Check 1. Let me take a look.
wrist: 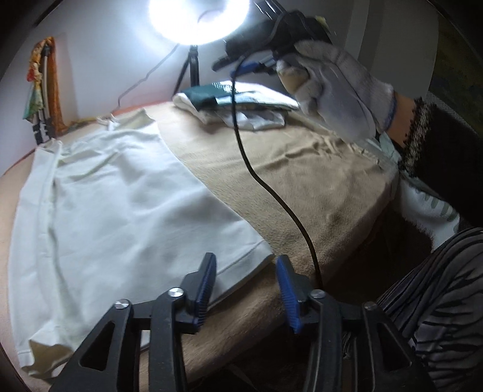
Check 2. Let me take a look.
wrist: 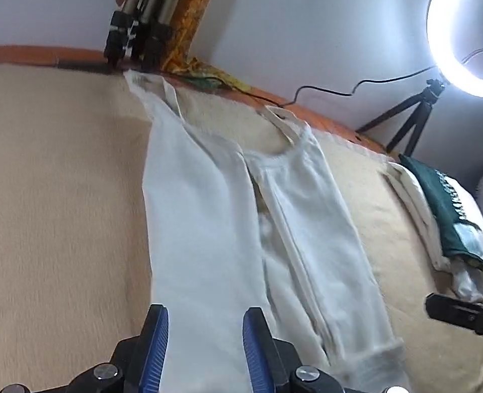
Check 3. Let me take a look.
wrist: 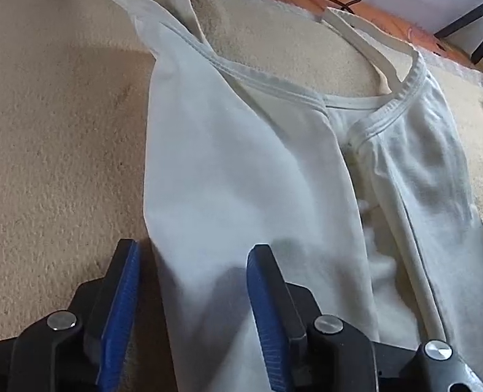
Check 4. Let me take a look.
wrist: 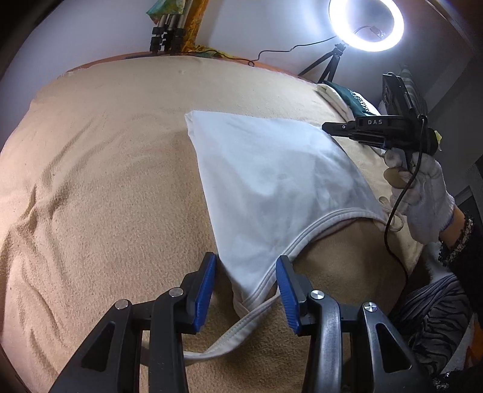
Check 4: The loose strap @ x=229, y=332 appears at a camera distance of 9.6 cm.
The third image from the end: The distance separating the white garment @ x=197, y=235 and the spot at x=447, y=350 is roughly 32.4 cm.
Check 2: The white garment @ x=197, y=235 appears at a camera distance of 21.8 cm.
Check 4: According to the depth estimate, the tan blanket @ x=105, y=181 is 12.6 cm from the camera.
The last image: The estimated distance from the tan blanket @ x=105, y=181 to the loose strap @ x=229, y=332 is 15.0 cm.
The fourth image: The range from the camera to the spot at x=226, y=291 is 12.0 cm.
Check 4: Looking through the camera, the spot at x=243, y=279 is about 12.0 cm away.
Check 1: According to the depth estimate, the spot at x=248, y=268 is 13.9 cm from the camera.
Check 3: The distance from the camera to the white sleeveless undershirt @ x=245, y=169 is 14.8 cm.
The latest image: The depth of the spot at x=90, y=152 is 13.0 cm.
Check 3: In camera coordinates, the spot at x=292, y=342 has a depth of 7.9 cm.
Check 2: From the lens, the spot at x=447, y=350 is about 27.6 cm away.
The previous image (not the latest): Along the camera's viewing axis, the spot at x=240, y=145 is 15.0 cm out.
